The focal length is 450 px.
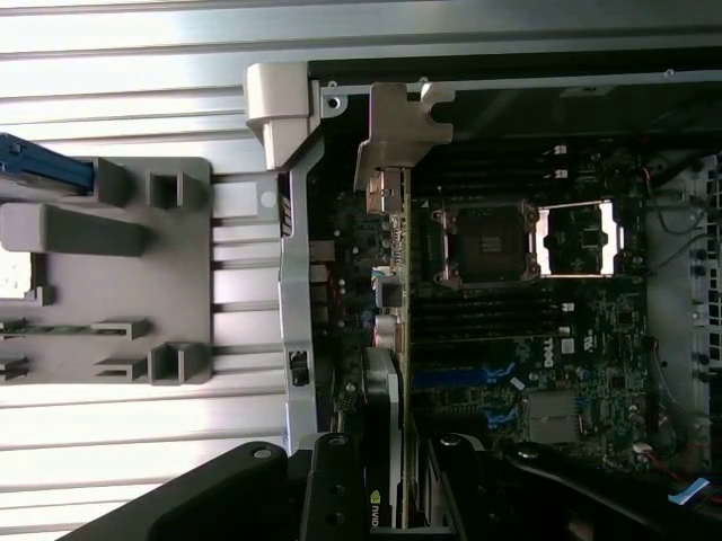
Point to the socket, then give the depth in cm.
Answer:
(493,239), 39.3 cm

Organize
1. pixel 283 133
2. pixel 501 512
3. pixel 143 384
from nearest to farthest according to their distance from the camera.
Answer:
pixel 501 512, pixel 283 133, pixel 143 384

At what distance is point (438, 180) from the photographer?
38.9 cm

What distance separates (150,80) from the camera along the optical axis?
40.4cm

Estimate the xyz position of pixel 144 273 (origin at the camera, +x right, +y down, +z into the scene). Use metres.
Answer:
(-0.196, -0.003, 0.403)

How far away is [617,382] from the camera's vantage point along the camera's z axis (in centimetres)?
40.1

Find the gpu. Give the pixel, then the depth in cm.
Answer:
(384, 393), 14.5 cm

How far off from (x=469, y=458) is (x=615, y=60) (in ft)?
0.81

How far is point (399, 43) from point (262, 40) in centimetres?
12.6

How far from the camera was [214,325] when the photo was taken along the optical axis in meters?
0.41

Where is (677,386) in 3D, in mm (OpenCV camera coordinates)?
(301, 104, 416)

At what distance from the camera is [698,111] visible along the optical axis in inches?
12.35

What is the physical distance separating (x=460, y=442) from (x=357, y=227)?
0.29 m

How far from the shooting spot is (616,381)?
0.40 m

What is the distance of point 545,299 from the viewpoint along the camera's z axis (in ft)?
1.30

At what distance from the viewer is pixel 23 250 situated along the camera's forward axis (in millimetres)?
263

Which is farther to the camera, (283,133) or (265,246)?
(265,246)

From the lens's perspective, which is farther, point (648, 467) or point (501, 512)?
point (648, 467)

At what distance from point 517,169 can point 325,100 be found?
0.22 m
